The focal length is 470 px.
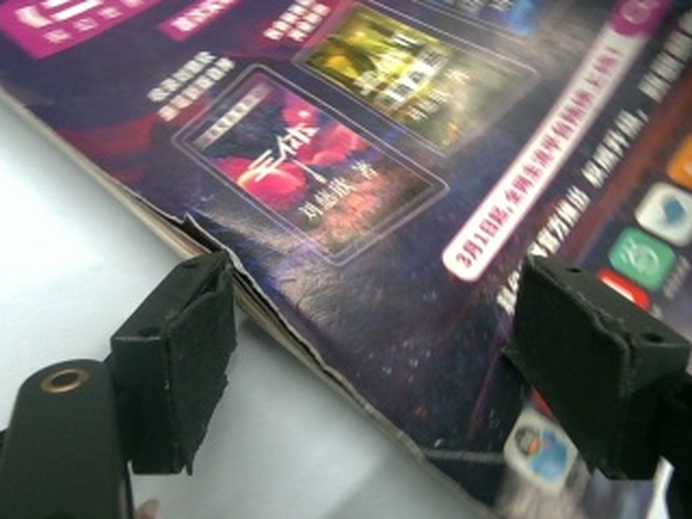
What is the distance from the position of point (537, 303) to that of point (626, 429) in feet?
0.083

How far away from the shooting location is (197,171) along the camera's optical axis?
0.104 m

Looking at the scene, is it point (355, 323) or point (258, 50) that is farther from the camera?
point (258, 50)

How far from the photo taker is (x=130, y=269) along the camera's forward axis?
111 millimetres

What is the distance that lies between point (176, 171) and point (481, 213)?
0.233ft

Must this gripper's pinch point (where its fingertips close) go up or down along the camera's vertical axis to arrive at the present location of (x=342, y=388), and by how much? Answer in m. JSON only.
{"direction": "down", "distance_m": 0.020}

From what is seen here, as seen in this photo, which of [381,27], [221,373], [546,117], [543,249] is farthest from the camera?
[381,27]

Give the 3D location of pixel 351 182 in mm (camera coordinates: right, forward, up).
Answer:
(1, 109, 18)

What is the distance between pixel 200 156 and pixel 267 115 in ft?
0.085

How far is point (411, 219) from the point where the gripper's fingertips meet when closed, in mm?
21

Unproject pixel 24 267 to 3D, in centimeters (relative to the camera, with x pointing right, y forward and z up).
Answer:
(-7.6, 10.7, -0.2)

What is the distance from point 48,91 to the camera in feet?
0.410

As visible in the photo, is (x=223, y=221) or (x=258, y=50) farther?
(x=258, y=50)

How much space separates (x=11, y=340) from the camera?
98 millimetres

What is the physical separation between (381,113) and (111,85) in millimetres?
72

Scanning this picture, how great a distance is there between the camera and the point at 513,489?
8.0cm

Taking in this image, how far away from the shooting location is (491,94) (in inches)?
5.38

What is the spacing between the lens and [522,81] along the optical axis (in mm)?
141

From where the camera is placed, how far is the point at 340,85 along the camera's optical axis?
13.4 centimetres

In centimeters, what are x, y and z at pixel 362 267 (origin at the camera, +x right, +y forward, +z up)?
(0.3, 9.7, -0.2)

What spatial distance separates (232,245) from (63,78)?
0.080m

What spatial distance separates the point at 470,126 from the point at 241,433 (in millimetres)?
96

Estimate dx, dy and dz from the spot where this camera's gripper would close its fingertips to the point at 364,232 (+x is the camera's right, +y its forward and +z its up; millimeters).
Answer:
(-2, -12, 13)

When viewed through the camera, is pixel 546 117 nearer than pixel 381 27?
Yes

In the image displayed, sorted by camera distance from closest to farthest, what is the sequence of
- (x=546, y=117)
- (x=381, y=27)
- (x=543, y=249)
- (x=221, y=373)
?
(x=221, y=373) < (x=543, y=249) < (x=546, y=117) < (x=381, y=27)

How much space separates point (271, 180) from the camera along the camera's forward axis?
0.106 m

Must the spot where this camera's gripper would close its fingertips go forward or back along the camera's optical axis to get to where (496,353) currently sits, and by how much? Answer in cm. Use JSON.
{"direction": "back", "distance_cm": 2.1}
